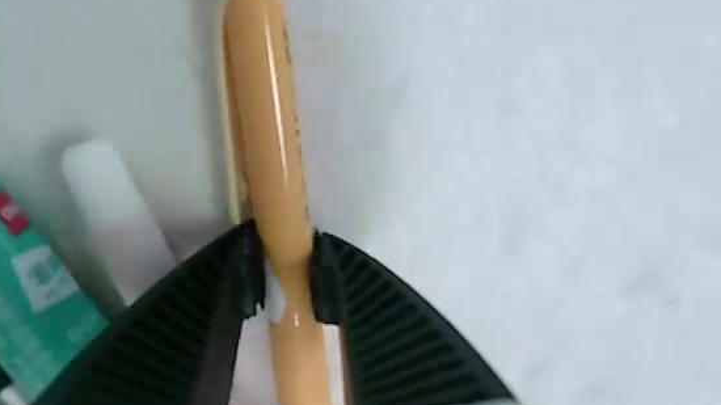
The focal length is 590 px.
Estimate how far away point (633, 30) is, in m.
0.13
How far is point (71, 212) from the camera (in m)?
0.14
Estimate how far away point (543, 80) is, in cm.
12.7
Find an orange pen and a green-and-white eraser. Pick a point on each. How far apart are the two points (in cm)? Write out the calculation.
Orange pen: at (269, 93), depth ≈ 12.4 cm
Green-and-white eraser: at (1, 277), depth ≈ 12.3 cm
Gap across the image ≈ 6.7 cm
Depth gap = 12.4 − 12.3 = 0.1 cm
Distance = √(gap across the image² + depth gap²) = √(6.7² + 0.1²) = 6.7 cm
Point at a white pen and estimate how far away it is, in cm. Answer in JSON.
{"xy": [125, 203], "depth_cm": 13.2}
